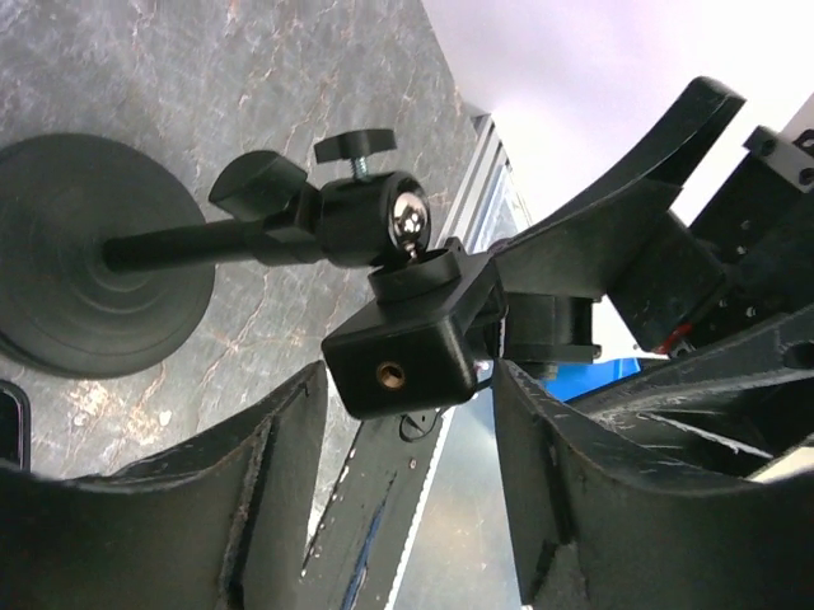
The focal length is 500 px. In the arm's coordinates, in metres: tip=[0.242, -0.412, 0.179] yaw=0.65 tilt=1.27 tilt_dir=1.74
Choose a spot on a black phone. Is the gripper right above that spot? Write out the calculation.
Black phone: at (15, 407)
Going straight down, the gripper lands at: (135, 370)
Gap right in the picture ≈ -0.046 m
Gap up in the picture ≈ -0.016 m
Picture right, in the arm's axes = (cos(yaw), sin(yaw)) = (cos(0.65), sin(0.65)) = (0.796, 0.605)
Picture up, in the arm's axes = (-sin(yaw), cos(yaw)) = (-0.605, 0.796)
Move = gap right × picture right + gap up × picture up = -0.046 × (0.796, 0.605) + (-0.016) × (-0.605, 0.796) = (-0.027, -0.041) m
Goal = tip + move = (0.242, -0.412) + (-0.027, -0.041) = (0.215, -0.453) m
Length of the move = √((-0.027)² + (-0.041)²) = 0.049 m
Lined up (within 0.02 m)? 0.049 ≥ 0.02, so no
